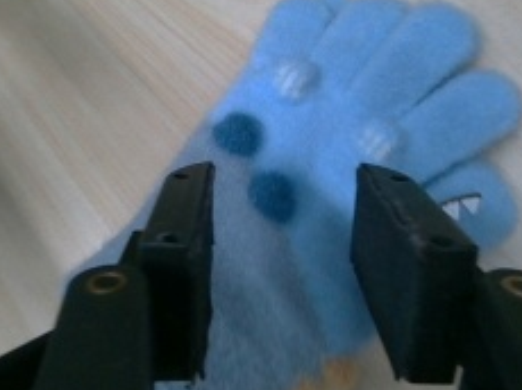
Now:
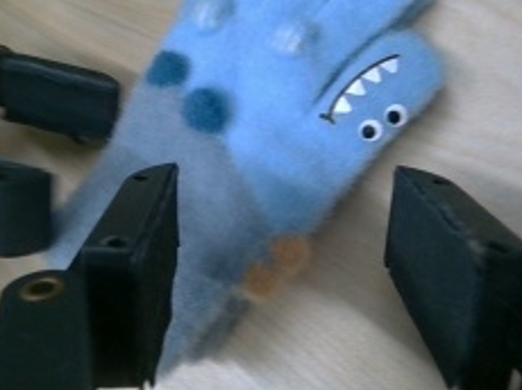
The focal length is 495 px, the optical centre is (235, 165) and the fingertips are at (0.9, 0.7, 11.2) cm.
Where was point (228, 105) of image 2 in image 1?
[300, 196]
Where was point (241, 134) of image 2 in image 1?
[307, 229]
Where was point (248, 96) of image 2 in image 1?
[321, 187]
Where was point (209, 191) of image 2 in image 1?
[263, 282]
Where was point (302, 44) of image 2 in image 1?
[390, 154]
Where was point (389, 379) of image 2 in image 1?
out of view
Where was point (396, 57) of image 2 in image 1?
[477, 197]
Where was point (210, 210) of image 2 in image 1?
[263, 303]
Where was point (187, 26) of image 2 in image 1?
[265, 84]
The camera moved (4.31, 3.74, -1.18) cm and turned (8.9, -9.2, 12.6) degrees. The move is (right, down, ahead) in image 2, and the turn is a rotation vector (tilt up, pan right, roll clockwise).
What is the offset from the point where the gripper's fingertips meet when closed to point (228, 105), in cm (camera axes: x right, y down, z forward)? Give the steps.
Same point in image 1: (300, 196)
Lens distortion: small
With the camera's turn undone = (300, 196) rotated by (-8.9, 9.2, -12.6) degrees = (399, 252)
Shift in x = 399 - 228 = 171 px
Pixels from centre = 399 - 235 = 164 px
Depth = (focal length * move right - pixels from centre * move ahead) / shift = (495 * 4.31 - 164 * (-1.18)) / 171 = (2133.45 - (-193.52)) / 171 = 2326.97 / 171 = 13.6 cm
Right of the camera = (x - centre x) * depth / focal length = (228 - 235) * 13.6 / 495 = -0.2 cm
Down from the camera = (y - centre y) * depth / focal length = (105 - 165) * 13.6 / 495 = -1.6 cm
From the fingertips = (right, down, depth) - fingertips = (-0.2, -1.6, 13.6) - (0.9, 0.7, 11.2) = (-1.1, -2.3, 2.4) cm
Between the fingers? no
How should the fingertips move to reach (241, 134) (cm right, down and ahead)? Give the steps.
Same point in image 1: (307, 229)
Lens distortion: small
With the camera's turn undone = (307, 229) rotated by (-8.9, 9.2, -12.6) degrees = (416, 285)
Shift in x = 416 - 241 = 175 px
Pixels from centre = 416 - 235 = 181 px
Depth = (focal length * move right - pixels from centre * move ahead) / shift = (495 * 4.31 - 181 * (-1.18)) / 175 = (2133.45 - (-213.58)) / 175 = 2347.03 / 175 = 13.4 cm
Right of the camera = (x - centre x) * depth / focal length = (241 - 235) * 13.4 / 495 = 0.2 cm
Down from the camera = (y - centre y) * depth / focal length = (134 - 165) * 13.4 / 495 = -0.8 cm
From the fingertips = (right, down, depth) - fingertips = (0.2, -0.8, 13.4) - (0.9, 0.7, 11.2) = (-0.7, -1.5, 2.2) cm
Between the fingers? no
